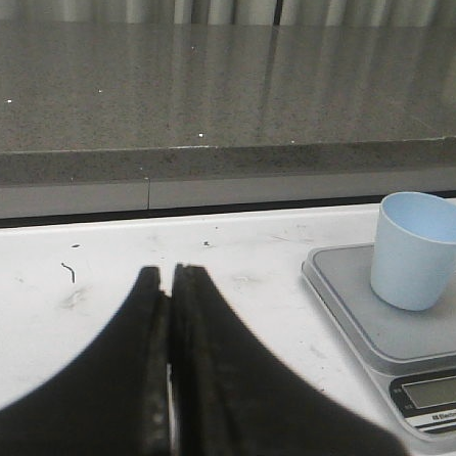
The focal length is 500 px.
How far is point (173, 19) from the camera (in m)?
1.147
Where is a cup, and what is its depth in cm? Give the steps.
Location: (420, 249)
Edges: (413, 310), (433, 195)
Apparent span = sqrt((433 - 413)**2 + (310 - 195)**2) = 117 px
Physical span ~ 10.1 cm
Distance = focal length * physical span / apparent span = 500 * 10.1 / 117 = 43.2 cm
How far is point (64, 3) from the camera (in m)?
1.073
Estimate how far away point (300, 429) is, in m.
0.060
